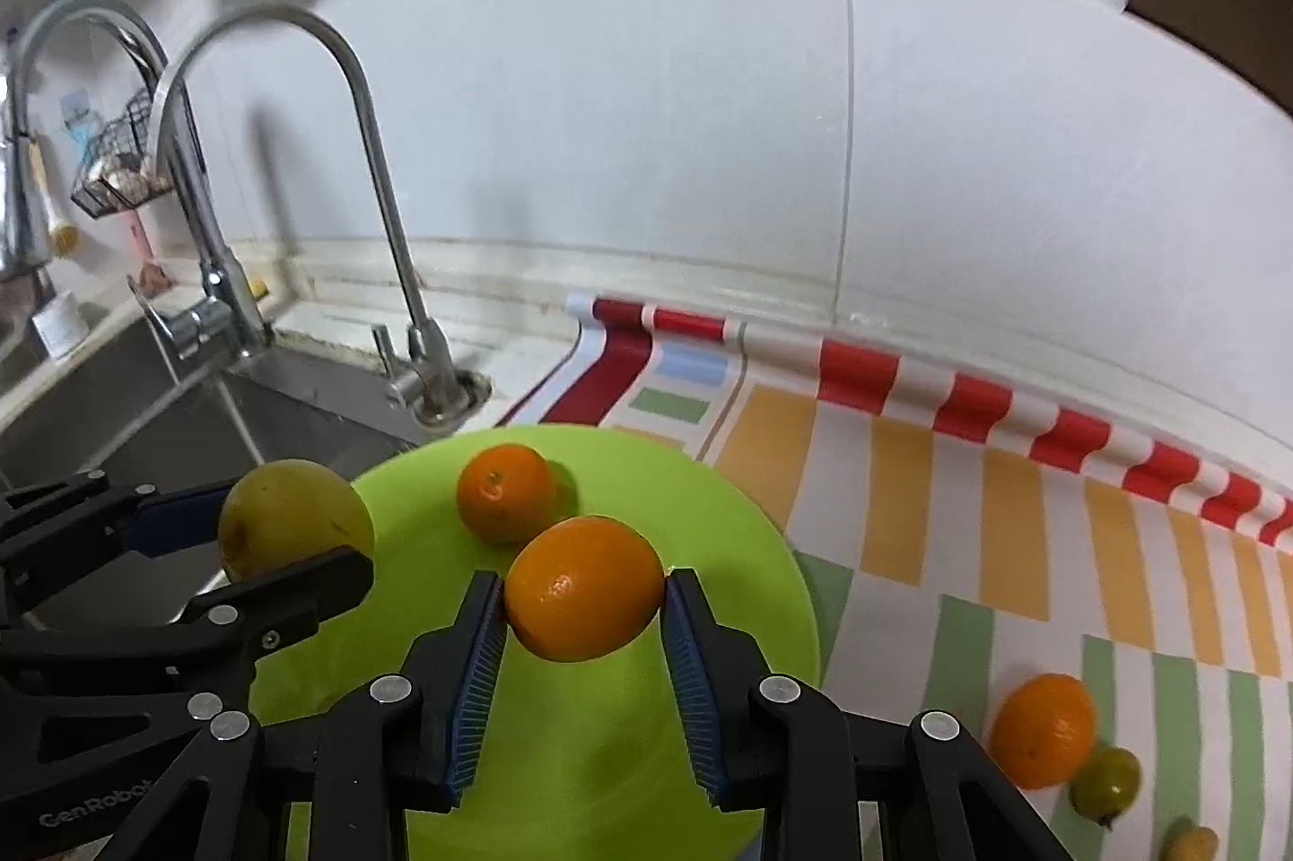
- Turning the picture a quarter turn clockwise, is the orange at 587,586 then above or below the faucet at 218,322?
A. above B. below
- B. below
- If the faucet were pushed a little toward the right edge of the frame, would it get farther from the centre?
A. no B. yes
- A. no
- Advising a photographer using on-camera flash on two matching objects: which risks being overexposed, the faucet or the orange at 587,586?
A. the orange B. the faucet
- A. the orange
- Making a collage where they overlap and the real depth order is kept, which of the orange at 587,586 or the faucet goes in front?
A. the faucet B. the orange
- B. the orange
